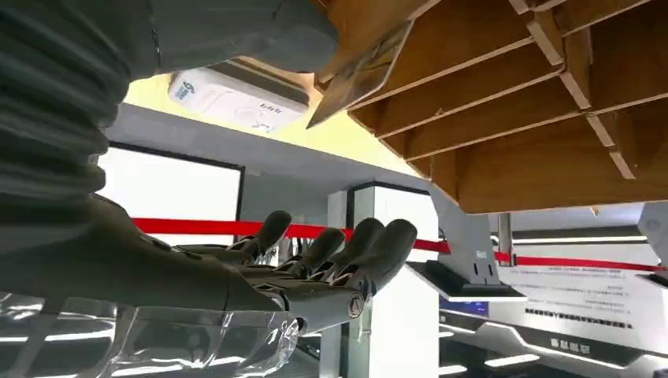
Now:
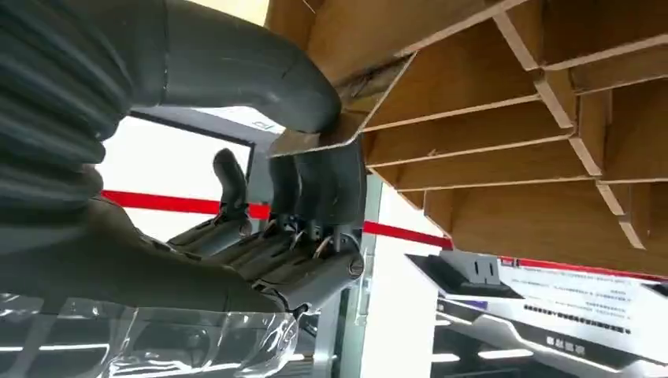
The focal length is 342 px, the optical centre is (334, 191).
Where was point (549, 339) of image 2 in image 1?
[553, 341]
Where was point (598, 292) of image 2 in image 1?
[595, 289]
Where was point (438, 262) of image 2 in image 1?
[437, 267]
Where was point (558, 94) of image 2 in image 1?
[548, 33]
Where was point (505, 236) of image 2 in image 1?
[509, 193]
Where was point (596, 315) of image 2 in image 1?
[597, 312]
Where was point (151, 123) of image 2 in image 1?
[139, 153]
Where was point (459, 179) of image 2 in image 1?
[464, 138]
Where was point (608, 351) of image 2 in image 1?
[613, 348]
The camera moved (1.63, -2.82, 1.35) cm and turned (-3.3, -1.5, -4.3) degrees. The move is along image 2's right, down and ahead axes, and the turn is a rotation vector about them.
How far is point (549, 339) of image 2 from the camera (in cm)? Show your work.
Match in image 1: (553, 341)
Lens distortion: small
With the camera's turn undone = (553, 341) rotated by (3.3, 1.5, 4.3) degrees = (549, 336)
Parallax in y = 336 - 339 = -3 px, too small to triangulate
Depth ≈ 624.4 cm
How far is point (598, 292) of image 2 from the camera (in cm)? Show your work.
Match in image 1: (595, 289)
Lens distortion: small
With the camera's turn undone = (595, 289) rotated by (3.3, 1.5, 4.3) degrees = (598, 289)
Parallax in y = 289 - 292 = -3 px, too small to triangulate
Depth ≈ 584.8 cm
